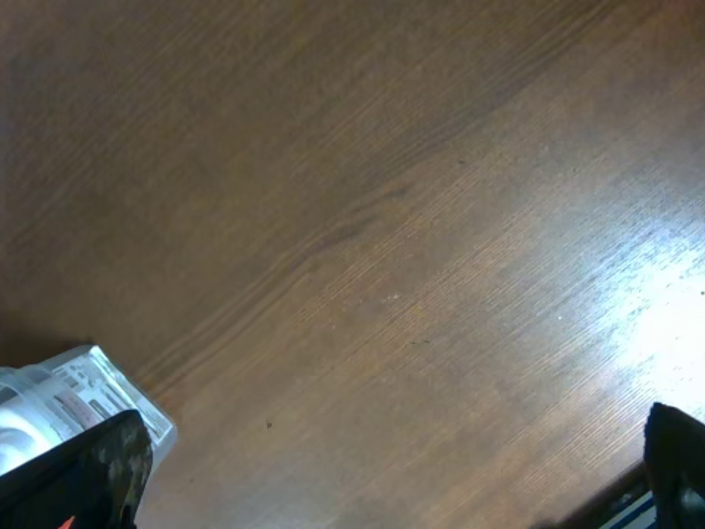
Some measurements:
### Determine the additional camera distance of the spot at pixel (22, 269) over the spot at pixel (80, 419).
The distance from the camera to the spot at pixel (22, 269) exceeds that to the spot at pixel (80, 419) by 7.1 cm.

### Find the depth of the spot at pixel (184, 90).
Along the camera's viewing axis, the spot at pixel (184, 90) is 37.2 cm out.

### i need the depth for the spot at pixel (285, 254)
The photo places the spot at pixel (285, 254) at a depth of 38.6 cm.

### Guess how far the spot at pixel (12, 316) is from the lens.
The range from the camera to the spot at pixel (12, 316) is 40.8 cm.

